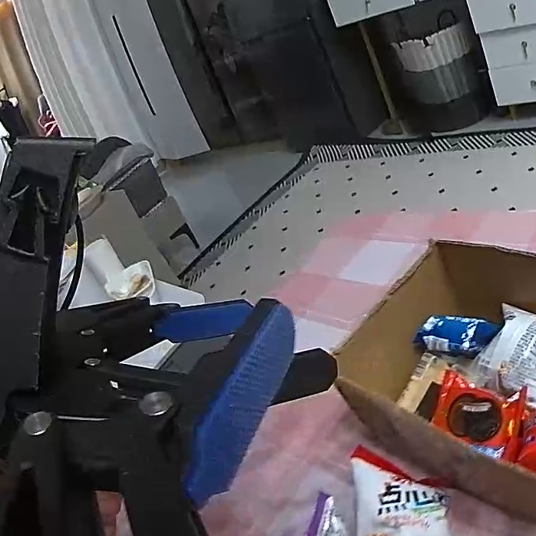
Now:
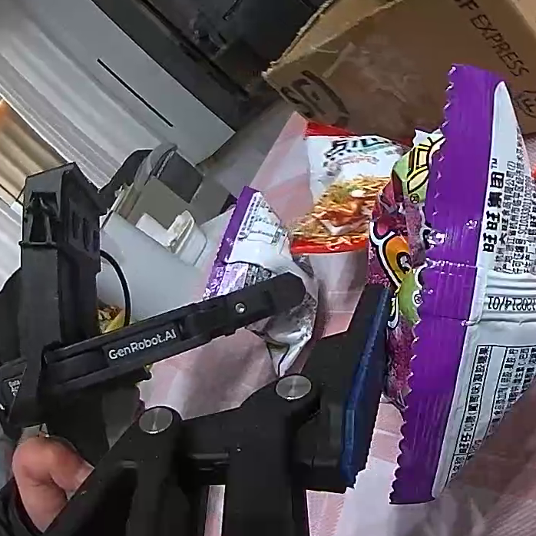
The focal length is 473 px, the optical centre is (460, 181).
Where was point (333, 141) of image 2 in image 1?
[387, 483]
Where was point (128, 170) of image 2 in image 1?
[99, 153]
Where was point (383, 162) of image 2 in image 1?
[432, 528]
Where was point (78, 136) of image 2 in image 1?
[63, 75]
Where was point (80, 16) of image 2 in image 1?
out of view
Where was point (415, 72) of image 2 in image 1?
[486, 479]
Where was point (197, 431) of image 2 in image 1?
on the gripper
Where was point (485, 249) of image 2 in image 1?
out of view
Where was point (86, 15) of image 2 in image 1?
out of view
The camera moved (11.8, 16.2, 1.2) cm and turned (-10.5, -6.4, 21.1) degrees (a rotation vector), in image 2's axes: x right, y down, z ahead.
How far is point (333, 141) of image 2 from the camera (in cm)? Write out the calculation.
Match in image 1: (387, 483)
Lens distortion: too large to triangulate
Depth by eye ≈ 26.7 cm
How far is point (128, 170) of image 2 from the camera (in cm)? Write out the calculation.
Match in image 1: (99, 153)
Lens distortion: too large to triangulate
Depth by eye ≈ 164.6 cm
